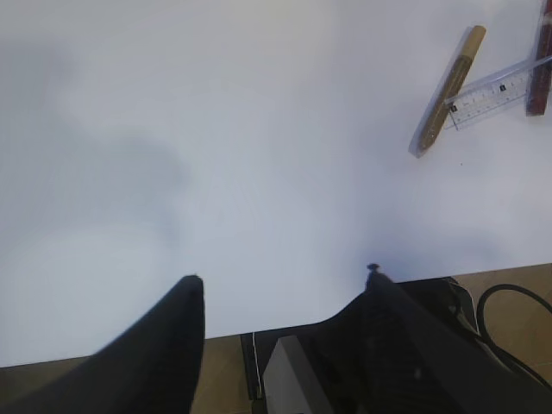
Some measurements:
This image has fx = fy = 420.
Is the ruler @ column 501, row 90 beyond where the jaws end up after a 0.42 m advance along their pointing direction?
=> No
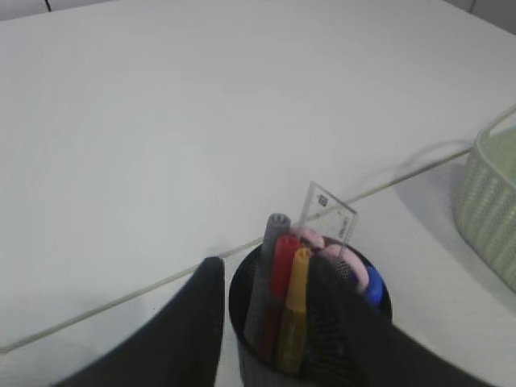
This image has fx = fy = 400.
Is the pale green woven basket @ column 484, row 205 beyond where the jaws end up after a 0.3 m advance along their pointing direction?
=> No
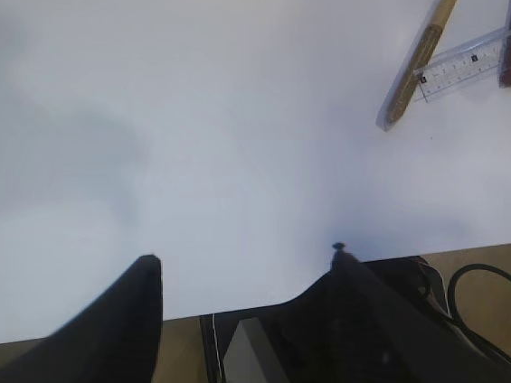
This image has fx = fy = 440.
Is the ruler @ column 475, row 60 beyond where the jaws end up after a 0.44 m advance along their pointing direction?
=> No
